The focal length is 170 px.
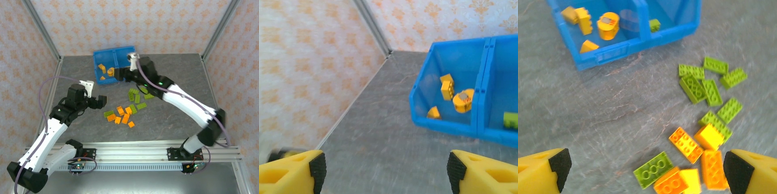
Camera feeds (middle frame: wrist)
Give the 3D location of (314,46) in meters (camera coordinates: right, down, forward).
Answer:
(-0.261, -0.181, 0.601)

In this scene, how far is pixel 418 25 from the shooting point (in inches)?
24.26

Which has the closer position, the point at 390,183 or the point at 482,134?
the point at 482,134

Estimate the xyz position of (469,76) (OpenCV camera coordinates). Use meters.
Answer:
(0.241, -0.062, 0.511)

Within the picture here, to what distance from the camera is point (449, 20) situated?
529 millimetres

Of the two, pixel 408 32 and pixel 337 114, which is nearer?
pixel 408 32

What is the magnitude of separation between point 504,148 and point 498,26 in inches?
12.49

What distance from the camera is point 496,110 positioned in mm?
416

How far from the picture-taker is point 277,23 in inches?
19.88

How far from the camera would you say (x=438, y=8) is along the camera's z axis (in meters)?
0.516

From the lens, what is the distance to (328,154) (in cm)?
57.8

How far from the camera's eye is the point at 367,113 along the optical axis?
613 mm

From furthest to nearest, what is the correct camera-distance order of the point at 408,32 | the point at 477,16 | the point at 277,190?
1. the point at 408,32
2. the point at 477,16
3. the point at 277,190

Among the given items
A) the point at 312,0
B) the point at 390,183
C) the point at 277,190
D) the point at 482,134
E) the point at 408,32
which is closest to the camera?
the point at 277,190

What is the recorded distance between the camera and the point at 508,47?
1.352ft

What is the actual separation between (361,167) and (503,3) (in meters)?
0.561

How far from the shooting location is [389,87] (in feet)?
2.123

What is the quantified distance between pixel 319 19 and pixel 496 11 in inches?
21.40

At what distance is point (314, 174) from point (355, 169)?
0.455 metres

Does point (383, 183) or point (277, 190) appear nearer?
point (277, 190)

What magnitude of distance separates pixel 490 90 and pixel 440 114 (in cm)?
14.1

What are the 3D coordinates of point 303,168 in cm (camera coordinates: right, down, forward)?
(-3.5, 3.0, 7.1)

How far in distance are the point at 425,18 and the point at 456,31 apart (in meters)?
0.111
